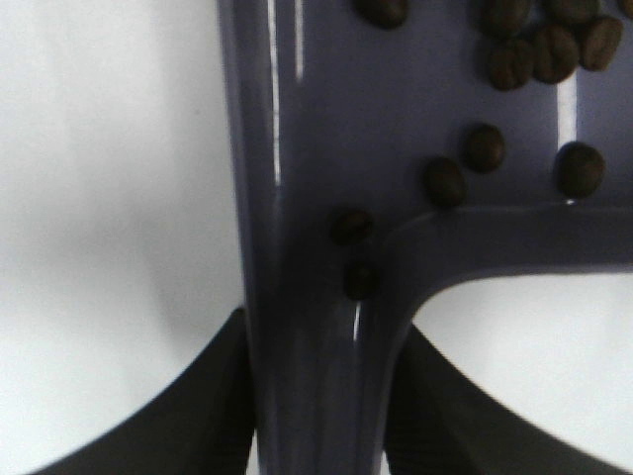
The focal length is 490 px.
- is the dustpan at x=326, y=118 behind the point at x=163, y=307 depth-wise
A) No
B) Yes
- A
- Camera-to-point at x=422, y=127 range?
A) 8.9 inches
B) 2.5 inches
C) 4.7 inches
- C
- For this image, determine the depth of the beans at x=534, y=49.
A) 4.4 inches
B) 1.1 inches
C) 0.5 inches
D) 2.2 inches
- A
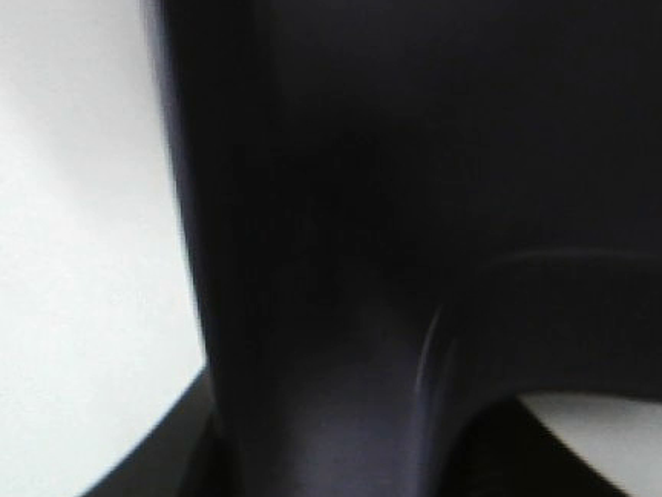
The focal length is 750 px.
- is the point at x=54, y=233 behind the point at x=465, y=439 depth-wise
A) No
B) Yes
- B
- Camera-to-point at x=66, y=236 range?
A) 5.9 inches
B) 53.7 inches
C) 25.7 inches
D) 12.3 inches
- A
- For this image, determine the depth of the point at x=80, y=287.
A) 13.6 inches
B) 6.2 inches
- B
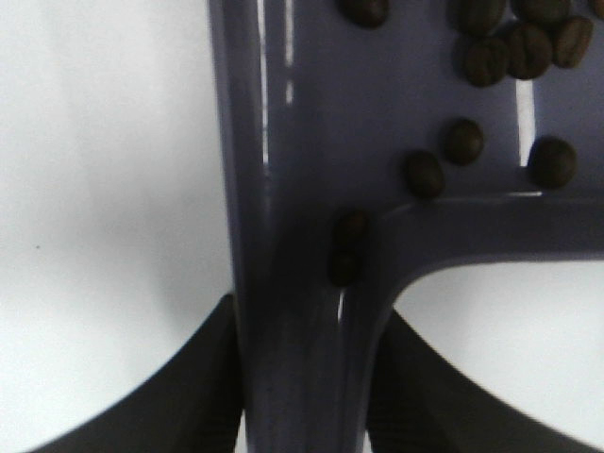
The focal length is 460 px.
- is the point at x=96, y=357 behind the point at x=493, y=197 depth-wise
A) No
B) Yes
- B
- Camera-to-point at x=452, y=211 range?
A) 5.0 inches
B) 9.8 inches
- A
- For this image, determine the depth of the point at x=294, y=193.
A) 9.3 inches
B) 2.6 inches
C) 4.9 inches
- C
